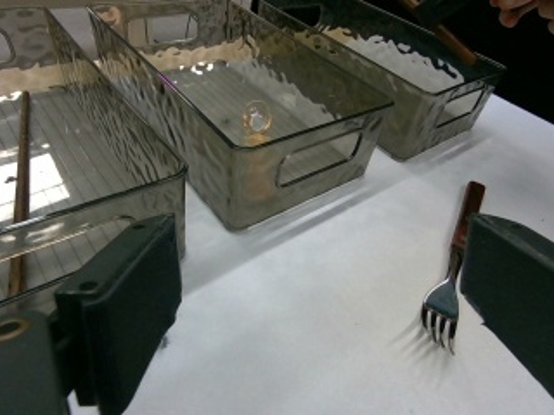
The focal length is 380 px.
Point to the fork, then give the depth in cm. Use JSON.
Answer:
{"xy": [450, 275], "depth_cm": 26.8}

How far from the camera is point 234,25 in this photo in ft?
1.42

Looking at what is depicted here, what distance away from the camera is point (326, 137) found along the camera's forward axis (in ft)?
0.87

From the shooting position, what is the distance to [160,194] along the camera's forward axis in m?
0.20

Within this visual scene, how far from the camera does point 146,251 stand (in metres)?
0.08

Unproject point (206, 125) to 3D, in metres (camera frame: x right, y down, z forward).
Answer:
(-0.045, -0.053, 0.245)

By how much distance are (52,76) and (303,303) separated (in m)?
0.33

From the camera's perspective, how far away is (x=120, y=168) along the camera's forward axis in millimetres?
307

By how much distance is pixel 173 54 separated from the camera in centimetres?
43.9

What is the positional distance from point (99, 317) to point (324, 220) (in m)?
0.25

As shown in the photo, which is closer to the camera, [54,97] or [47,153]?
[47,153]

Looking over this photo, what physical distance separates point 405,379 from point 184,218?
16.1 centimetres

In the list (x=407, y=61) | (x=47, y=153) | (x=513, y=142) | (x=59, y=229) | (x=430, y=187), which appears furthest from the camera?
(x=407, y=61)

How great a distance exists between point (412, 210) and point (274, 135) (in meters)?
0.15

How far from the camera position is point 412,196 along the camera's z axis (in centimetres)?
33.7

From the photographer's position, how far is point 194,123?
25.9 cm

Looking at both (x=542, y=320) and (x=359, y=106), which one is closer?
(x=542, y=320)

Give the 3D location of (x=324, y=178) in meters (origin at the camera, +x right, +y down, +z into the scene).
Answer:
(0.039, -0.023, 0.304)
